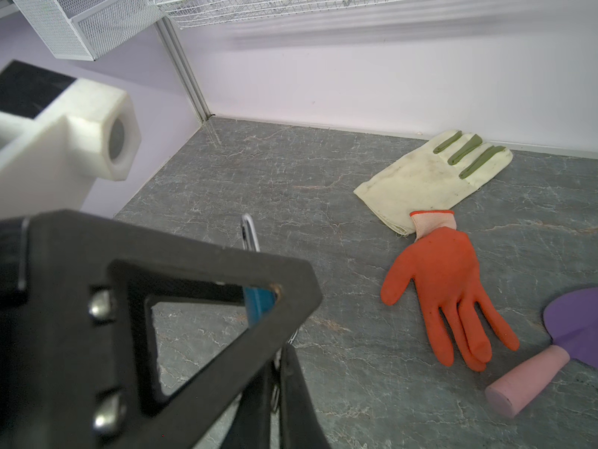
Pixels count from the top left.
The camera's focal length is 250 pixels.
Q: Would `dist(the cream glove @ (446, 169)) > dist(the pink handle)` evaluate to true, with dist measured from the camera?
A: yes
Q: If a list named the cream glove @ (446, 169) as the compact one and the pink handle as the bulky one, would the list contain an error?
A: yes
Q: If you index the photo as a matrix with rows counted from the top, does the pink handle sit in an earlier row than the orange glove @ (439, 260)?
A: no
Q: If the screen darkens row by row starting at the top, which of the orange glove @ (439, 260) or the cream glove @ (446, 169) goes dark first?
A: the cream glove
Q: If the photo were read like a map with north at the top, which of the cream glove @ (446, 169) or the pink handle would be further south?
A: the pink handle
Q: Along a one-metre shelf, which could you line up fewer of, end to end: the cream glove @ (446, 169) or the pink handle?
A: the cream glove
